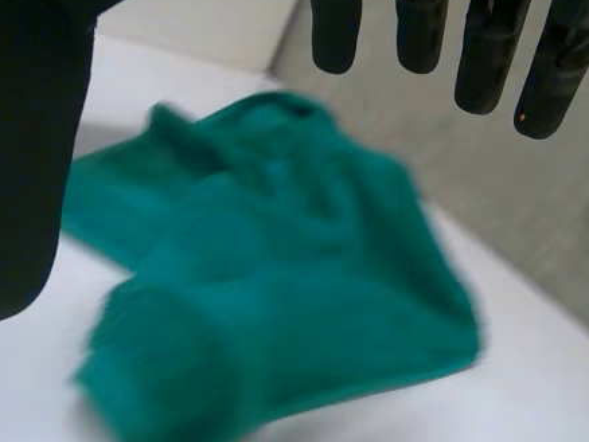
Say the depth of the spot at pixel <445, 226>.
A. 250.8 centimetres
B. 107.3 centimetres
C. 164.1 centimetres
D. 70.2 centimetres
D
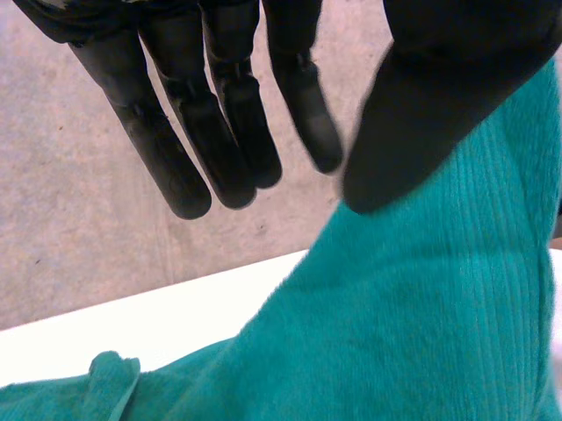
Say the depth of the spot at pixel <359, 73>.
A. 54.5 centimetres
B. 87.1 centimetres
B
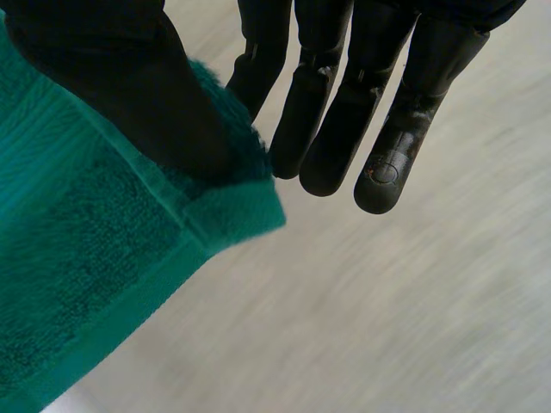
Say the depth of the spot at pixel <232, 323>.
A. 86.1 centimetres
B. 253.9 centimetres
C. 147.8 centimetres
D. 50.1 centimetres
D
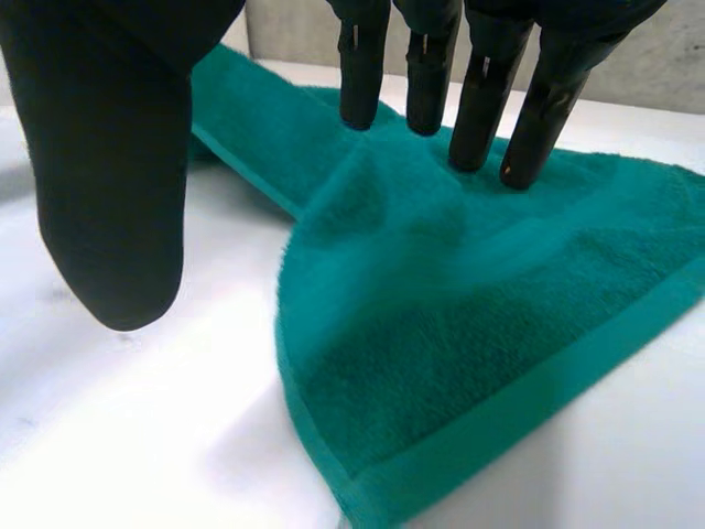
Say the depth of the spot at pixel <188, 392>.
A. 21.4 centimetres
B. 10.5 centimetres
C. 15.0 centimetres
A
